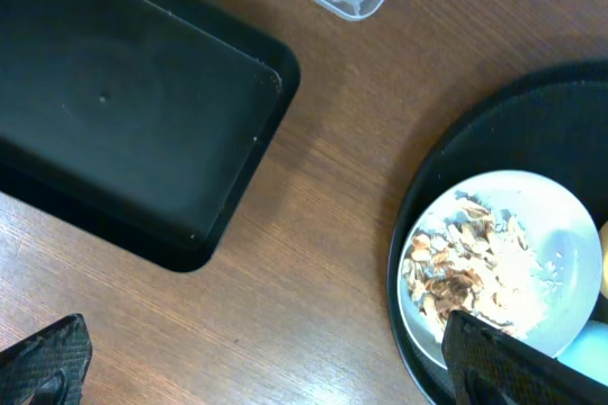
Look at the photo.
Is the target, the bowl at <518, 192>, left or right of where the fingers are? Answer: Right
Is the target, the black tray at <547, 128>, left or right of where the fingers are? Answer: Right
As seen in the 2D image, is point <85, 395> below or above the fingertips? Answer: Below
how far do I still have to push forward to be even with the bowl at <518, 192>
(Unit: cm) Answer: Approx. 22.4 cm
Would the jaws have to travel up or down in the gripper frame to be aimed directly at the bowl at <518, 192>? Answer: Down
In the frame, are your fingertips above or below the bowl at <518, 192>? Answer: Below
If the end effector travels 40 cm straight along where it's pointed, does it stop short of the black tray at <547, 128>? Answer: No
